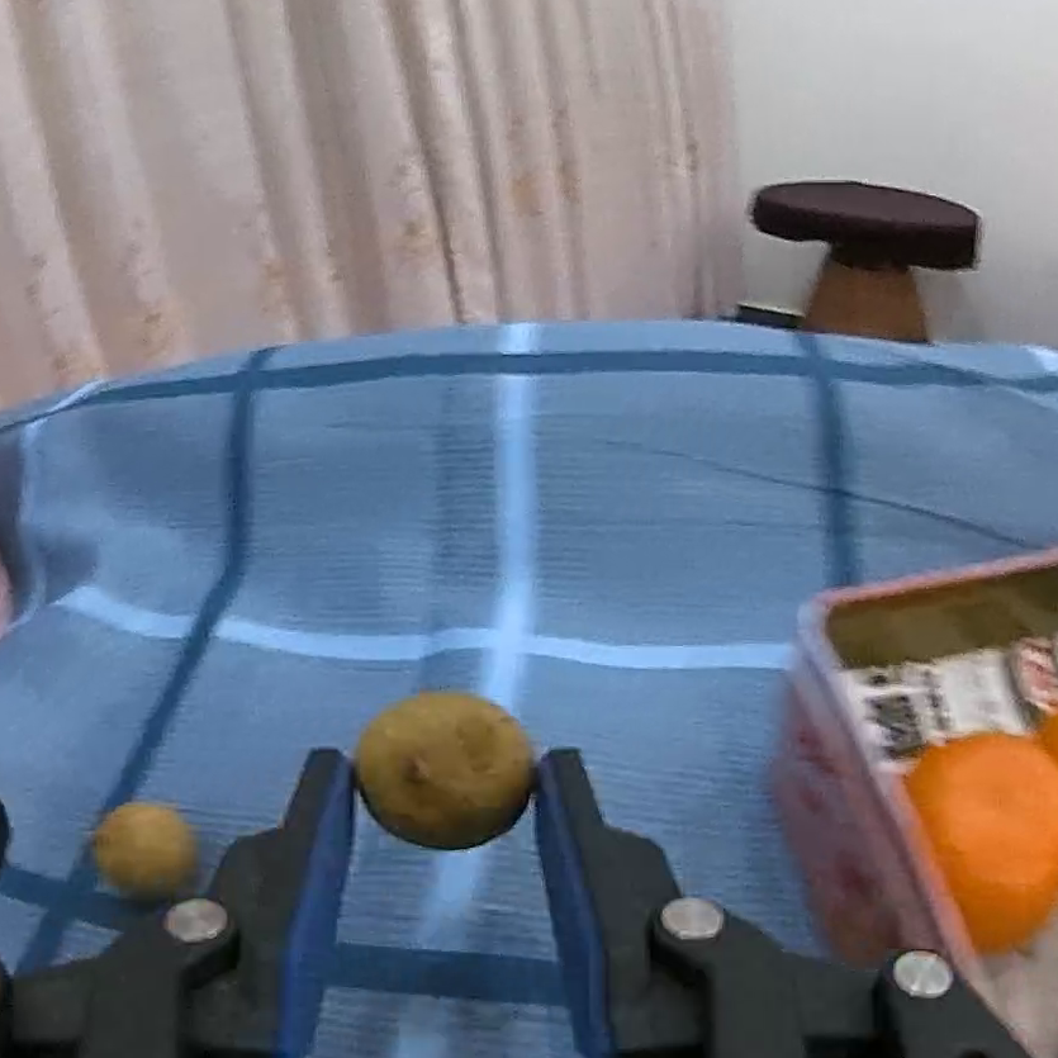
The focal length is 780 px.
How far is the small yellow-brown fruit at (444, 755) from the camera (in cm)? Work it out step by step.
Physical size ≈ 2.6 cm
Edges: (444, 689), (444, 850)
Apparent size = 850 - 689 = 161 px
Distance = focal length · physical size / apparent size = 780 · 2.6 / 161 = 12.6 cm
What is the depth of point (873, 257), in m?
1.574
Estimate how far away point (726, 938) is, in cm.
7.2
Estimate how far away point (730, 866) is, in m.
0.161
